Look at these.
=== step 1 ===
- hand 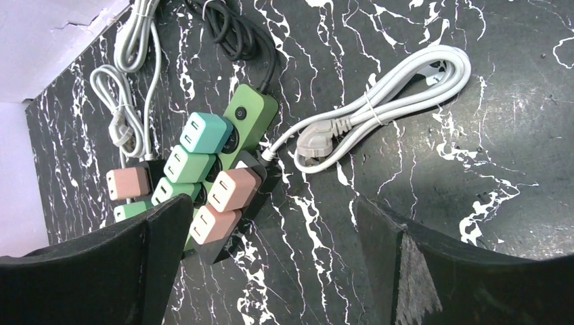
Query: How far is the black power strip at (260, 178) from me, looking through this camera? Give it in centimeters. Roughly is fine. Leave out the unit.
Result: 32
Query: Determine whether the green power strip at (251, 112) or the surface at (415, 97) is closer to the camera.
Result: surface at (415, 97)
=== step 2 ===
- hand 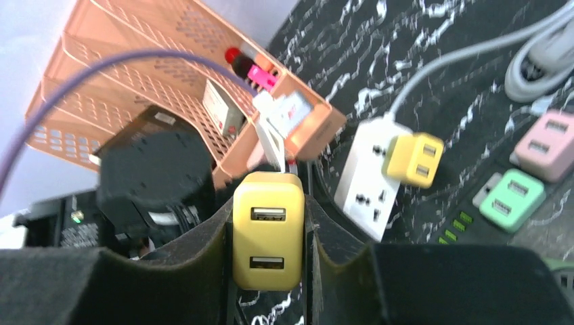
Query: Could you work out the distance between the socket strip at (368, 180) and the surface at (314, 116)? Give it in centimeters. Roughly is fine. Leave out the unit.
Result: 16
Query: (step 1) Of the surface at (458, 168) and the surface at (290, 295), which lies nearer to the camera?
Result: surface at (458, 168)
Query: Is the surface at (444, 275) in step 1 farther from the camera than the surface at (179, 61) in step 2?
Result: No
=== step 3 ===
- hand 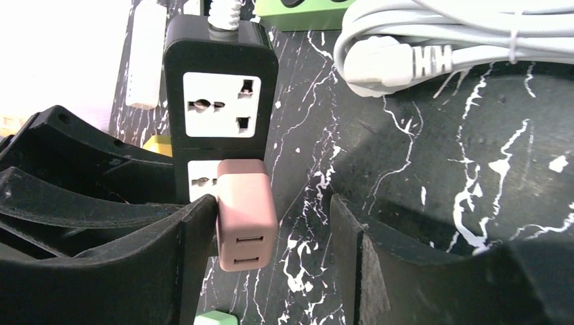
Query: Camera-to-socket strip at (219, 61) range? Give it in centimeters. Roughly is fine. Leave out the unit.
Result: 12
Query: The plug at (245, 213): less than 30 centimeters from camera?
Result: Yes
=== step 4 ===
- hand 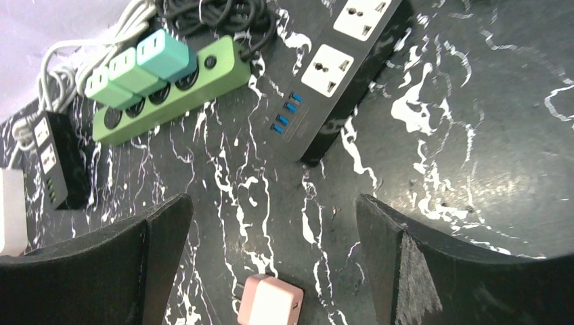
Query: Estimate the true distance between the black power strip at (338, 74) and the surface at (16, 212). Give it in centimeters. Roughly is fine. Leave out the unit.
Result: 60
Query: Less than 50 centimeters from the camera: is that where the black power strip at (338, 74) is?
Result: Yes
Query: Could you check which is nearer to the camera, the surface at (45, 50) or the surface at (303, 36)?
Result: surface at (303, 36)
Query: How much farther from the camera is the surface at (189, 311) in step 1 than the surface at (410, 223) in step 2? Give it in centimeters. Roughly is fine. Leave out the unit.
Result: 12
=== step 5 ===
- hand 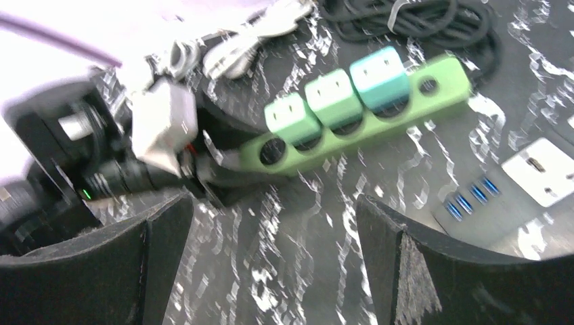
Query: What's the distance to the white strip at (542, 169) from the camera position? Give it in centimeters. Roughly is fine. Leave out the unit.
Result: 21
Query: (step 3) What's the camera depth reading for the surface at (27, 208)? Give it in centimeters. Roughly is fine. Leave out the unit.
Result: 13
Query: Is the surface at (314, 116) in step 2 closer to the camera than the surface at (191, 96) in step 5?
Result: No
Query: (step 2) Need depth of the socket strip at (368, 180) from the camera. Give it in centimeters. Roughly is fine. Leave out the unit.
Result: 29
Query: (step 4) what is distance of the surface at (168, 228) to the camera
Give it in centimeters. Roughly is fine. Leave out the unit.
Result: 12
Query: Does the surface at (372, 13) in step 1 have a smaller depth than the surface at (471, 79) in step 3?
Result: No
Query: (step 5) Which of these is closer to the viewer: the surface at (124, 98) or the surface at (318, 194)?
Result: surface at (318, 194)
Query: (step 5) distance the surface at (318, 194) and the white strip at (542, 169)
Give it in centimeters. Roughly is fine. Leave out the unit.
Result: 19
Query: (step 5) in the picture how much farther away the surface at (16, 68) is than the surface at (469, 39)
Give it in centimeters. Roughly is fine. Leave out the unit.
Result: 33
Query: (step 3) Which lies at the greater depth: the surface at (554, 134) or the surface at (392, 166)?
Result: surface at (392, 166)
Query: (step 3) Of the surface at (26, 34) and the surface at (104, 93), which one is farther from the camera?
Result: surface at (104, 93)
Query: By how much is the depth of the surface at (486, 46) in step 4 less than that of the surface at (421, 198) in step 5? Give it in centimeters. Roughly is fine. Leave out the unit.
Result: 6
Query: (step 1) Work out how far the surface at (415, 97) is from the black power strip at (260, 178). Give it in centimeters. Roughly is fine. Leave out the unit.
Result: 17
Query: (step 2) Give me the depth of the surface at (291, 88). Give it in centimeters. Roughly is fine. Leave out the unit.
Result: 39
